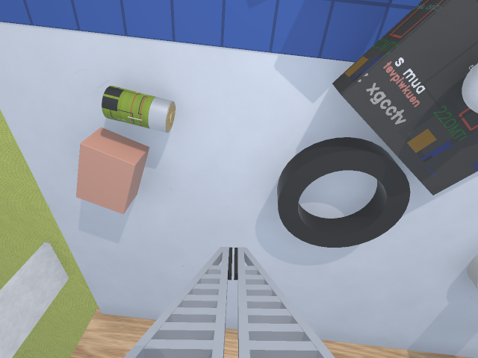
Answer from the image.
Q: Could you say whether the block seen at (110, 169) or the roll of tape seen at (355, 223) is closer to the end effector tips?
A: It's the block that's closer.
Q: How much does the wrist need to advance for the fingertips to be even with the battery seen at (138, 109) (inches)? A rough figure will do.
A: The battery seen at (138, 109) is 3 in ahead.
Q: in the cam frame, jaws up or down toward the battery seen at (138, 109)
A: Up, in the image.
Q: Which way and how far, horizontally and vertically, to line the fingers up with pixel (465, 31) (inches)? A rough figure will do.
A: Jog 5 in right and 4 in up.
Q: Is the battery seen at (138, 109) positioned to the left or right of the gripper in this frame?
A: Left.
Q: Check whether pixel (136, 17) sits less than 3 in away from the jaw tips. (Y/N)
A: N
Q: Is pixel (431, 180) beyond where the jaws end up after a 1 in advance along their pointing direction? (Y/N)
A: Y
